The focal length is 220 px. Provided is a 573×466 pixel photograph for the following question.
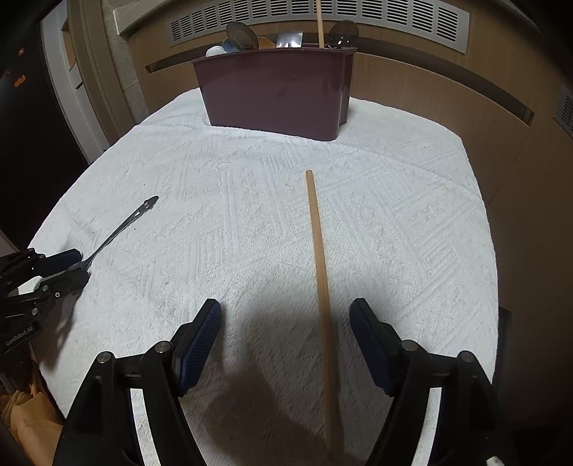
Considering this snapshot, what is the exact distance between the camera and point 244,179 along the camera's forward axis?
0.610 ft

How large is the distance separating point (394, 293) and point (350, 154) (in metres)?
0.141

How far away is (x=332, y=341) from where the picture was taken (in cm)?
10.7

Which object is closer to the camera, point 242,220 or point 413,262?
point 413,262

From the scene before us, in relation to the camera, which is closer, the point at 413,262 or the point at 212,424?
the point at 212,424

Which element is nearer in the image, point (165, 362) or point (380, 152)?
point (165, 362)

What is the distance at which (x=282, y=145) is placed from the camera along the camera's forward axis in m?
0.213

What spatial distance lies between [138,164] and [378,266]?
29.4 centimetres

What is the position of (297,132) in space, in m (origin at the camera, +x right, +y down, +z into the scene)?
(0.013, -0.119, 0.219)

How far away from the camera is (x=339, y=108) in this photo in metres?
0.190

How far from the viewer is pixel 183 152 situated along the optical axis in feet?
0.748

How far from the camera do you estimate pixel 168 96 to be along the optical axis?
1.440 feet

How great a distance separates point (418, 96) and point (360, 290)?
0.318 m

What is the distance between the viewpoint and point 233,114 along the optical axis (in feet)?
0.753

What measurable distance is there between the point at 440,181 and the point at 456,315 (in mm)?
135

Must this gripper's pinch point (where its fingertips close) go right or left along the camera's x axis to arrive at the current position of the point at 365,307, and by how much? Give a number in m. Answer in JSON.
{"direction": "right", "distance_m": 0.037}

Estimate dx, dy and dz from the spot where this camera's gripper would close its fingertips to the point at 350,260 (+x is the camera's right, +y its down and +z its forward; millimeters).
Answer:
(40, -25, 5)

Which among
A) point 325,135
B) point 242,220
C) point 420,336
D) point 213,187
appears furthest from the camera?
point 325,135

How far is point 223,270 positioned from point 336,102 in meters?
0.182

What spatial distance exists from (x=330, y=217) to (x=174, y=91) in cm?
56.0

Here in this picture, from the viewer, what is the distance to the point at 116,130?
44.7cm

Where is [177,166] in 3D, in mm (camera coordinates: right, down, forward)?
(-118, -83, 211)

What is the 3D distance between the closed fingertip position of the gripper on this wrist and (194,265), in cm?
6.6

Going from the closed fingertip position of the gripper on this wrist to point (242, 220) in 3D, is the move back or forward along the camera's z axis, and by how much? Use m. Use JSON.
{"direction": "forward", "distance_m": 0.029}

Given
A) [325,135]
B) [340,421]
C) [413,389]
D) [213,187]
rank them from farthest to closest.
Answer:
[325,135]
[213,187]
[340,421]
[413,389]

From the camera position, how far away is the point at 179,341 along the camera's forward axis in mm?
76

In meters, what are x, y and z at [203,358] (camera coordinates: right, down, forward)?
(-0.036, 0.050, 0.082)
